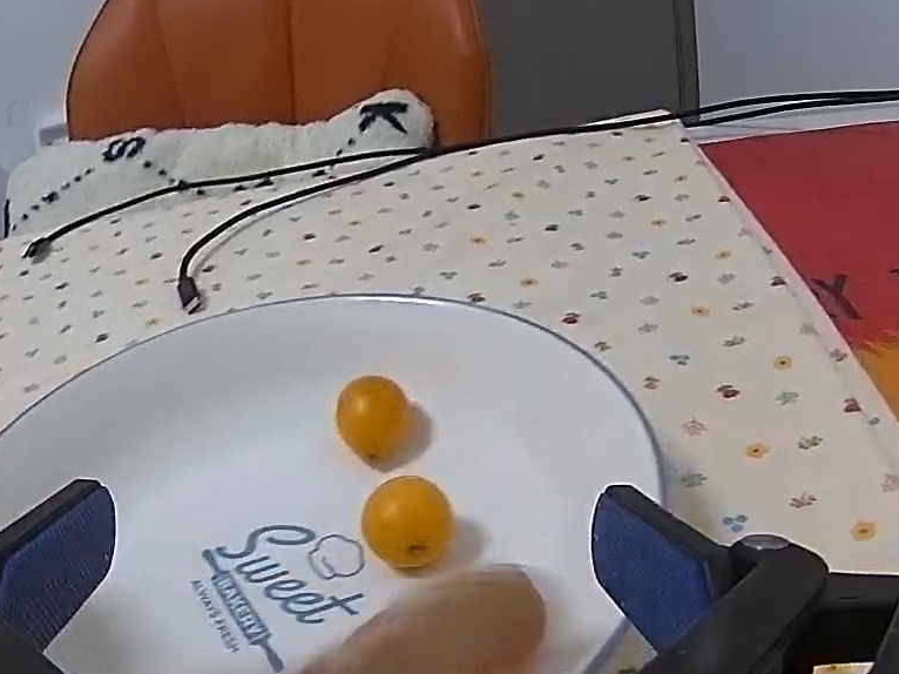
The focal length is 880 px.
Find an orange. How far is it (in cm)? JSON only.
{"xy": [405, 517], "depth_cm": 22.6}
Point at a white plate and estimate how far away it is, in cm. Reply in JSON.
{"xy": [209, 428], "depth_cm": 29.5}
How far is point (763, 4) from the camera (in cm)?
128.4
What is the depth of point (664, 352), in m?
0.307
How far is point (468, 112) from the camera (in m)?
0.742
